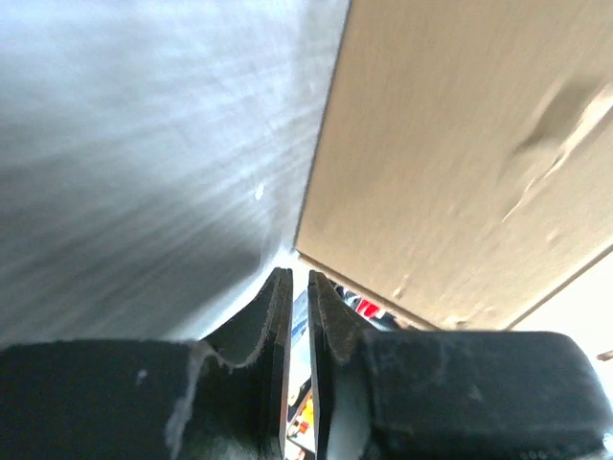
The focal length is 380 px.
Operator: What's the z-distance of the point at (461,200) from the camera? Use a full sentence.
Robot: The distance between the lens and the point at (461,200) is 0.13 m.
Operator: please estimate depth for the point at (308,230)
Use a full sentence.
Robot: The distance between the lens and the point at (308,230) is 0.17 m.
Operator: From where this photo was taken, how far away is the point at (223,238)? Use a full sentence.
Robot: Looking through the camera, the point at (223,238) is about 0.11 m away.
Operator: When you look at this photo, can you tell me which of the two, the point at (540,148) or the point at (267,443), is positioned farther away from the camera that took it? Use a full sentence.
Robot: Between the point at (540,148) and the point at (267,443), the object deeper in the scene is the point at (540,148).
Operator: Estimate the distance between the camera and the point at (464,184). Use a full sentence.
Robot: Relative to the camera, the point at (464,184) sits at a depth of 0.12 m.
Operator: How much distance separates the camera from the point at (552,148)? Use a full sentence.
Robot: Measured from the camera, the point at (552,148) is 0.10 m away.
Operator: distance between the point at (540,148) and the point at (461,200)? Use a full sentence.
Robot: Measured in 3D, the distance from the point at (540,148) to the point at (461,200) is 0.03 m.
